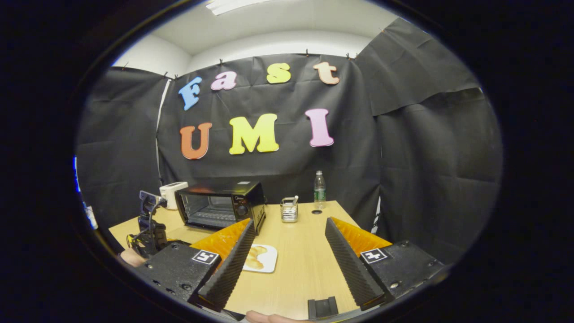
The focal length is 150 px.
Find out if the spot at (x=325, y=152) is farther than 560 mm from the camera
Yes.
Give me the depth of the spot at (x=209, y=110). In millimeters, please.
984
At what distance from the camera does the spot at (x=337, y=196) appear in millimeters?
953
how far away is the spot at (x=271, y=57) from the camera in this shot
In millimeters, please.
976
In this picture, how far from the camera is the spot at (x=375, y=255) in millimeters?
61
